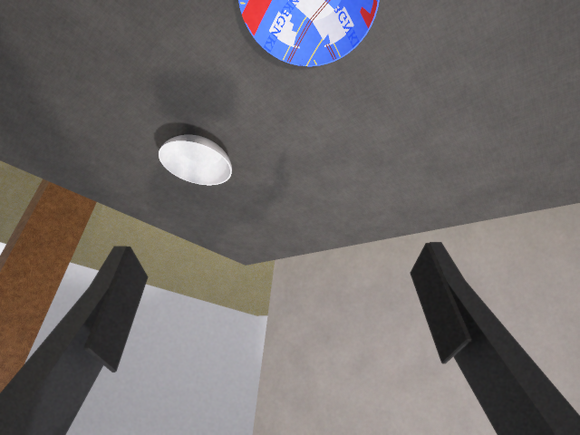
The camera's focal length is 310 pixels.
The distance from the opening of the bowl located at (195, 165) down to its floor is 1 inch.
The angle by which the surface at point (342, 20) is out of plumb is 44 degrees.
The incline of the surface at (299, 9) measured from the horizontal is 0 degrees.
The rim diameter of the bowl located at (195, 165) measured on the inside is 4 inches.
